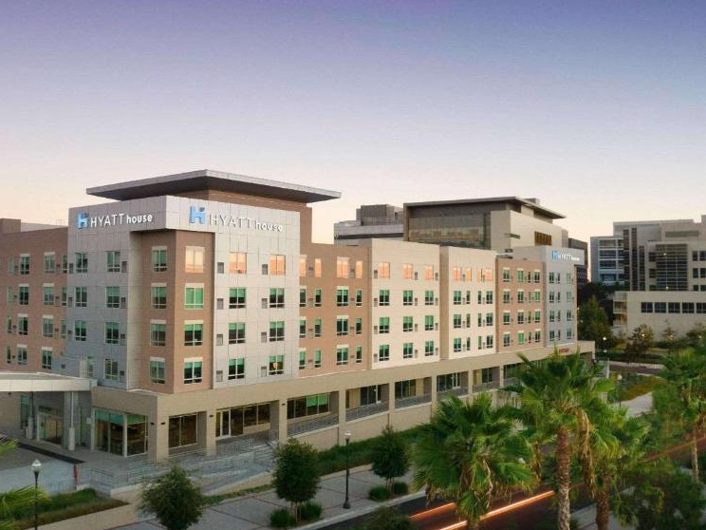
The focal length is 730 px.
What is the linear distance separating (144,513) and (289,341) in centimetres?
2313

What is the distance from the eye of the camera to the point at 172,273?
5179cm

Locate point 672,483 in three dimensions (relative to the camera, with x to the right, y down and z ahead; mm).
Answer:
(13903, 9555, 33070)

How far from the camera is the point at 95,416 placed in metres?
54.4

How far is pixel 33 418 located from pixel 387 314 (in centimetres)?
3455

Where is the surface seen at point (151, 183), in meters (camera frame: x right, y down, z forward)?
(-16.75, -6.73, 59.16)

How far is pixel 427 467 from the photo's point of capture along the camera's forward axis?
24875mm

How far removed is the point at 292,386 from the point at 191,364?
9.92 m

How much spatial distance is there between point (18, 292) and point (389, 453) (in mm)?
37567

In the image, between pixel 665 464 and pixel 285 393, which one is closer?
pixel 665 464

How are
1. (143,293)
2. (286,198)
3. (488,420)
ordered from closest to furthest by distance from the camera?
1. (488,420)
2. (143,293)
3. (286,198)

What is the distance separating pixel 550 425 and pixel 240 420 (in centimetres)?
3662

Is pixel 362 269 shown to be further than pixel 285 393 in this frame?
Yes

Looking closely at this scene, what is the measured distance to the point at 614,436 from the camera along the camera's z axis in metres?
28.3

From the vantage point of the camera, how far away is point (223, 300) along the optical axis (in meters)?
54.6

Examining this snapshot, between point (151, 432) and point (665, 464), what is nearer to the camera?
point (665, 464)

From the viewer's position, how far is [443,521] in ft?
142

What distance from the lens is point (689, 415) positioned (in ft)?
136

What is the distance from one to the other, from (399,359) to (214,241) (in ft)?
95.1

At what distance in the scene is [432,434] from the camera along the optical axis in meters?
25.3

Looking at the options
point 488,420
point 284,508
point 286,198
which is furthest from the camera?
point 286,198

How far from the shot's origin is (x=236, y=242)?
55.8 m

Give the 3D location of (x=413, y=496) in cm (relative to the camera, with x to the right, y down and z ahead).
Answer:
(395, 1536, 4906)
